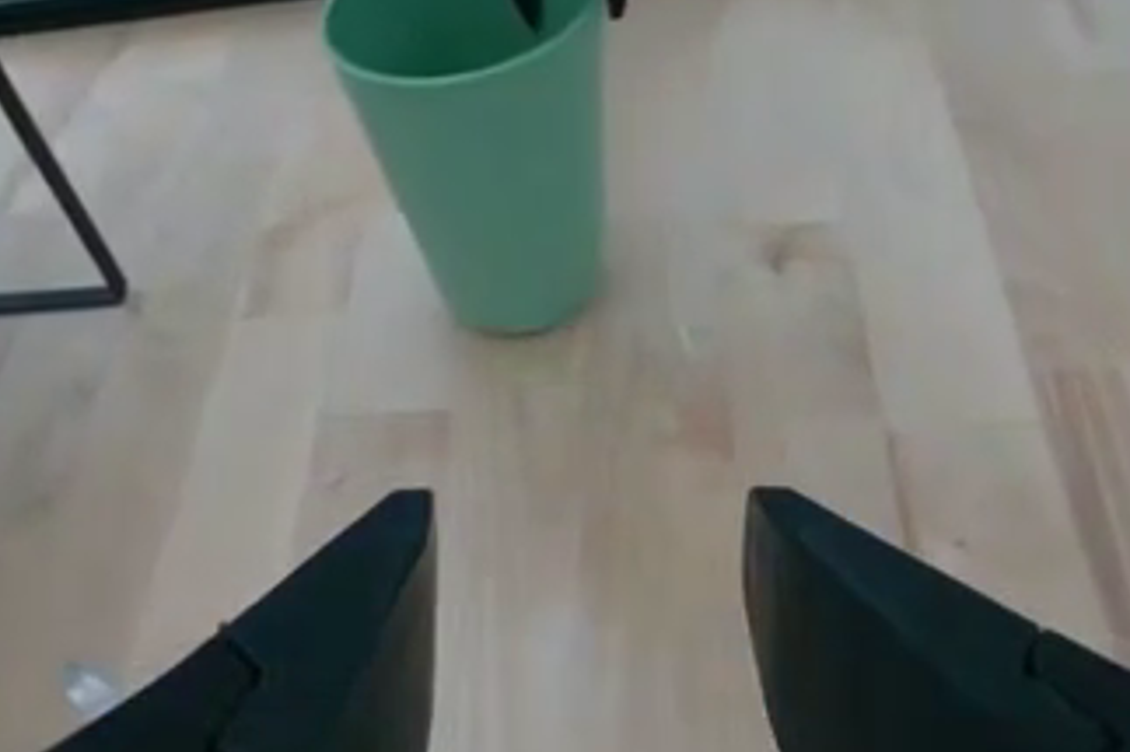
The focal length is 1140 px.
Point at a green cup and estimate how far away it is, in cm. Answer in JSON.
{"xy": [481, 124], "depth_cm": 31.9}
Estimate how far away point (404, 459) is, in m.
0.38
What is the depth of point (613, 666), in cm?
31.8
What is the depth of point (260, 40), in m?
0.58
